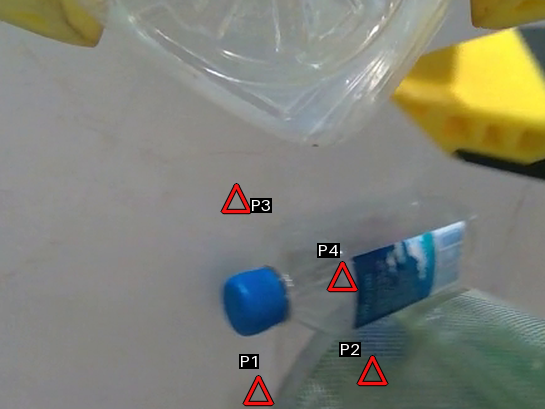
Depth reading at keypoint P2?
28.8 centimeters
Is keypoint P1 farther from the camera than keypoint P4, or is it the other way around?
Keypoint P1
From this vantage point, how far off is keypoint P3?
26.4 centimeters
